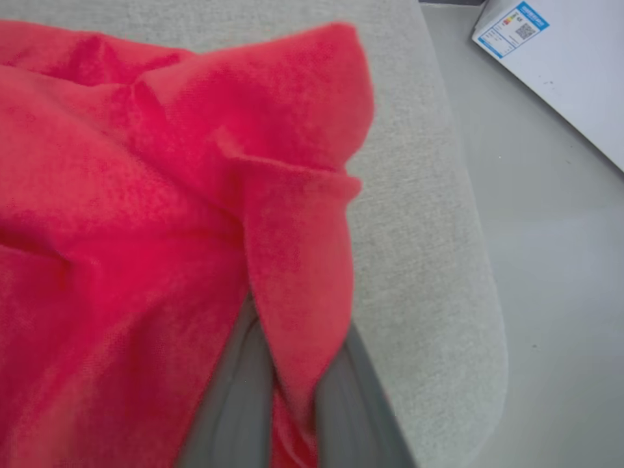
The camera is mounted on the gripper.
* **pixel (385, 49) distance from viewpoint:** 7.3 inches
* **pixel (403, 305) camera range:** 6.6 inches
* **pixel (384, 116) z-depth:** 7.0 inches
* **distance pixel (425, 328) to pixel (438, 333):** 0.4 inches
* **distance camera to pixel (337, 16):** 6.9 inches
